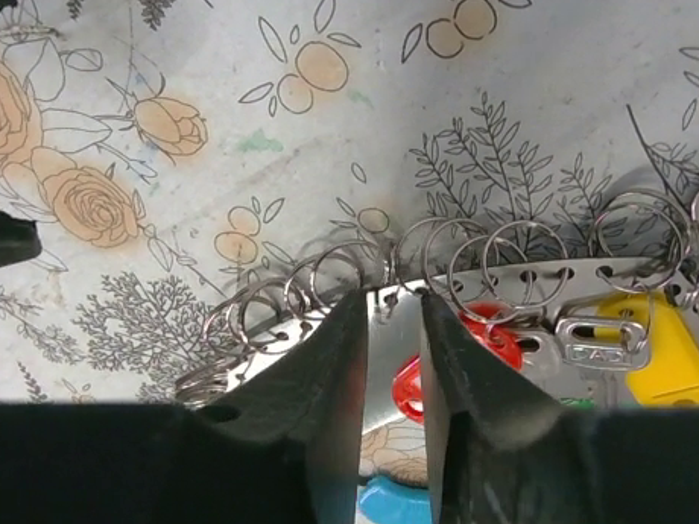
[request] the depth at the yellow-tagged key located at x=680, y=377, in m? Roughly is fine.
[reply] 0.16 m
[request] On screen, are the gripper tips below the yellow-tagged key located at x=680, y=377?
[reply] No
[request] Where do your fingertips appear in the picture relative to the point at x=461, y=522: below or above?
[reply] Above
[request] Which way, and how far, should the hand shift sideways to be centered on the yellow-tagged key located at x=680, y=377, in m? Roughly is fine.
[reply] Right: 0.08 m
